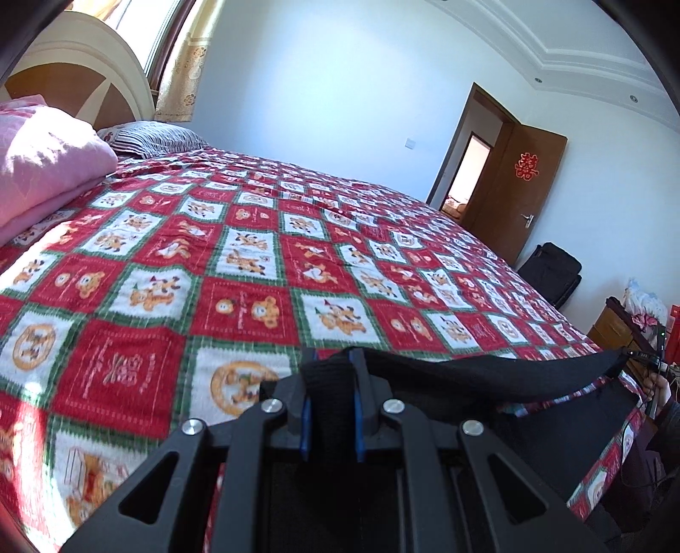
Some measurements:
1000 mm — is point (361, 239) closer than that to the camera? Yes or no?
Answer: Yes
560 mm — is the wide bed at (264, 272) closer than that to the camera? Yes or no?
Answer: Yes
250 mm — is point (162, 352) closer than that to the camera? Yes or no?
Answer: Yes
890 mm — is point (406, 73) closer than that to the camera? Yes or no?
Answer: No
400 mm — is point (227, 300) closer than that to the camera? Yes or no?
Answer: Yes
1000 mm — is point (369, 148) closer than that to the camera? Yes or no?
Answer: No
